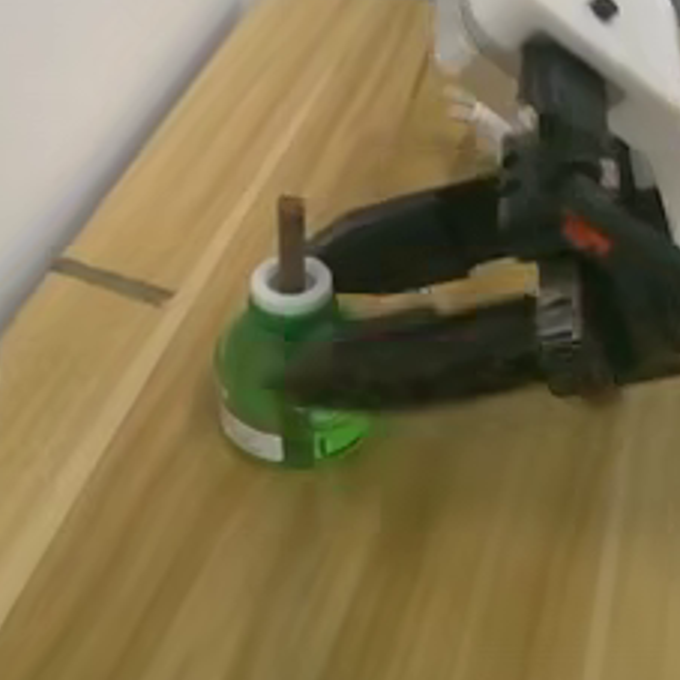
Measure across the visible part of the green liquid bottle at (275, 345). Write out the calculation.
Actual size ~ 5.4 cm
Opposite edges: (257, 271), (305, 465)
Apparent size = sqrt((305 - 257)**2 + (465 - 271)**2) = 200 px
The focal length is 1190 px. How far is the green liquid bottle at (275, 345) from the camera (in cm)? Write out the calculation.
Depth = focal length * actual size / apparent size = 1190 * 5.4 / 200 = 32.1 cm
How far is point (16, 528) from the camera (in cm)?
30.6
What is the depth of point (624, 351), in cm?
25.4
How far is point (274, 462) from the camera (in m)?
0.32
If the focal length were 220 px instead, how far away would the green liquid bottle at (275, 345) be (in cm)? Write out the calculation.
Depth = focal length * actual size / apparent size = 220 * 5.4 / 200 = 5.9 cm
